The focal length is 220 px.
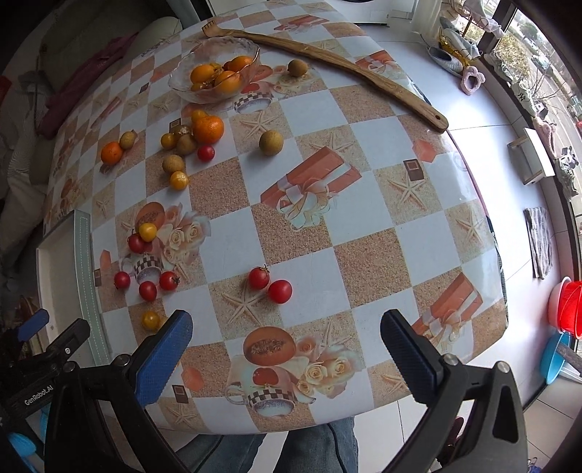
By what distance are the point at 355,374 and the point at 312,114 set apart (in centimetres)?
28.7

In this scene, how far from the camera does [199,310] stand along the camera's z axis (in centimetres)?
22.0

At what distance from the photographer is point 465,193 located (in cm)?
19.2

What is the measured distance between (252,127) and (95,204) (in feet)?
0.915

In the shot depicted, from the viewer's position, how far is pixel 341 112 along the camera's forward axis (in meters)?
0.225

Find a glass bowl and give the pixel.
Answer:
(180, 78)

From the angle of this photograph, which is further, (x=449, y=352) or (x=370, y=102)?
(x=370, y=102)

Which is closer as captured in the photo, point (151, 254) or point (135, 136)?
point (151, 254)

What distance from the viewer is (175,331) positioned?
0.088 metres

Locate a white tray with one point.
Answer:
(60, 262)

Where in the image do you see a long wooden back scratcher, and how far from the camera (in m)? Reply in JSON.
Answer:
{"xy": [327, 61], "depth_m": 0.224}

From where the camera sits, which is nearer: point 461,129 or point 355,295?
point 355,295

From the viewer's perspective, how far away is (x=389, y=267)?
0.660ft

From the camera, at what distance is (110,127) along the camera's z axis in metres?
0.277

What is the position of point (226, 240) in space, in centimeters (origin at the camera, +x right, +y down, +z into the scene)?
(-6.1, -0.8, 22.4)

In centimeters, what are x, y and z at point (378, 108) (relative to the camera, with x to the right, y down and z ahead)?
(11.5, -17.3, 22.0)

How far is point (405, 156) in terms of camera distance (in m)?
0.209

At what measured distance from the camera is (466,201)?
191mm

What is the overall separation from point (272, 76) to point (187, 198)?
0.670ft

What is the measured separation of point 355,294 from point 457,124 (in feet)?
3.211
